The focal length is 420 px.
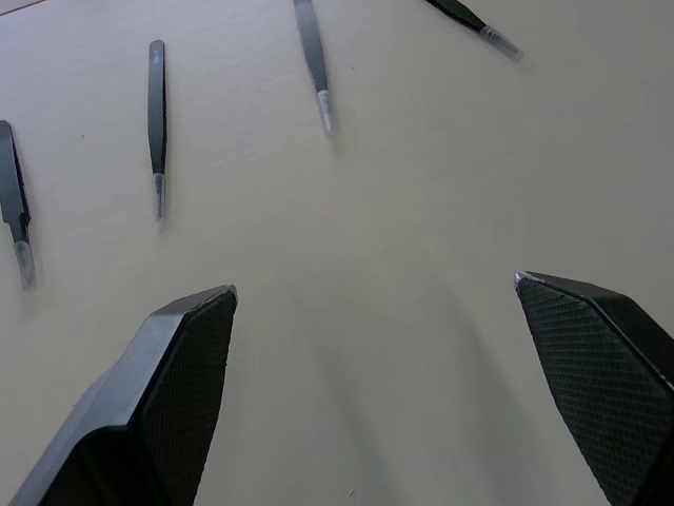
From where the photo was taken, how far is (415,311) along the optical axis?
0.451 feet

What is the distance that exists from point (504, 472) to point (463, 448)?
0.012 m

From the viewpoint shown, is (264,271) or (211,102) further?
(211,102)

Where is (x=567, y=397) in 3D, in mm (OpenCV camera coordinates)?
(45, 29, 81)

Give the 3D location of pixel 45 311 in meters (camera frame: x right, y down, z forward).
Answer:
(-0.107, 0.022, 0.150)

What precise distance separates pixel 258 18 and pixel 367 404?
0.699ft

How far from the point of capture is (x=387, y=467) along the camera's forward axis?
11.5 cm

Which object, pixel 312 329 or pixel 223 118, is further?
pixel 223 118

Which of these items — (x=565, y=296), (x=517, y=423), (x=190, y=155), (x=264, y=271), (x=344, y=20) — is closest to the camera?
(x=565, y=296)

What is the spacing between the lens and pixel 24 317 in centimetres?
15.0

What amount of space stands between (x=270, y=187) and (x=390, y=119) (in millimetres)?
61

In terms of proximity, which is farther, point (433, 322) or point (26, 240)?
point (26, 240)

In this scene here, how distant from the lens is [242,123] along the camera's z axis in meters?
0.189

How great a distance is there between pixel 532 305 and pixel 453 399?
0.043 m

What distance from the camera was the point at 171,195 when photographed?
17.1cm

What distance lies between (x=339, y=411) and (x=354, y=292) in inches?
1.54

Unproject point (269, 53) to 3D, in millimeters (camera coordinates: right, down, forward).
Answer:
(-35, -103, 213)

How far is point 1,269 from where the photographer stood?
0.162 meters

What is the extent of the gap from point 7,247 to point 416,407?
17.2 centimetres

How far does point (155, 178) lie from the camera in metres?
0.177

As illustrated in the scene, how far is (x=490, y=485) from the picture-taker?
109 mm

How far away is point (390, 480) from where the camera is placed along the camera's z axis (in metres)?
0.113

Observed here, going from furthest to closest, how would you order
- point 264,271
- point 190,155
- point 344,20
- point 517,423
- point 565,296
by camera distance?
point 344,20 > point 190,155 > point 264,271 > point 517,423 > point 565,296
